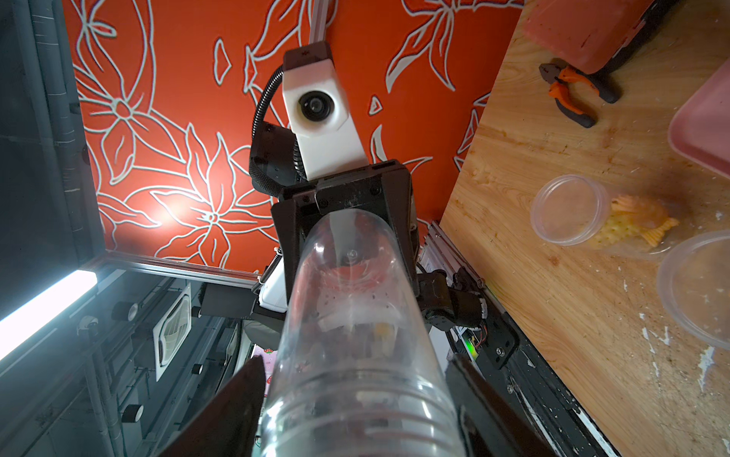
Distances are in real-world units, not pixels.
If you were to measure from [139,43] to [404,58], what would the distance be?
0.59m

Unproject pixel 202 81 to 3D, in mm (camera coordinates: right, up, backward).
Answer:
(-377, 317, -576)

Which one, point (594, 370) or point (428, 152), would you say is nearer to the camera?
point (594, 370)

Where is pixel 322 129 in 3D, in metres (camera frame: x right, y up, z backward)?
(-0.028, 0.059, -0.163)

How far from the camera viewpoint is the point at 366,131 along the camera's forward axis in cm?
66.5

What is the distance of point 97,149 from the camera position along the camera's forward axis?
23.95 inches

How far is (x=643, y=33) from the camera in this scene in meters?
0.32

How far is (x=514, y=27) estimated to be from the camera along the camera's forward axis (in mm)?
607

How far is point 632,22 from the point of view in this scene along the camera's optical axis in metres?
0.30

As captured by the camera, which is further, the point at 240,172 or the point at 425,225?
the point at 425,225

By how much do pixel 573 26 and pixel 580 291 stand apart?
33.5 cm

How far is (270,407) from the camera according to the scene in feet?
0.24

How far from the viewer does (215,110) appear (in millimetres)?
603

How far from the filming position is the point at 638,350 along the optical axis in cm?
28.3

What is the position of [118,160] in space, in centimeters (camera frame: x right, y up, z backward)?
(-62.5, 16.0, -62.4)

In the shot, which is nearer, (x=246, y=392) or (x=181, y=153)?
(x=246, y=392)

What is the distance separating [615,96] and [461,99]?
36.1cm

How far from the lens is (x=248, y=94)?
1.963 ft

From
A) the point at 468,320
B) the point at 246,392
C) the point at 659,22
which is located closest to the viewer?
the point at 246,392

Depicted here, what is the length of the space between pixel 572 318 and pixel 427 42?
0.59 meters

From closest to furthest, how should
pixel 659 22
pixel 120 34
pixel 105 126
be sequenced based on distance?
pixel 659 22 → pixel 120 34 → pixel 105 126

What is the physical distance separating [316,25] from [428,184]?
456 mm

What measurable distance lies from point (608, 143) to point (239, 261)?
851mm
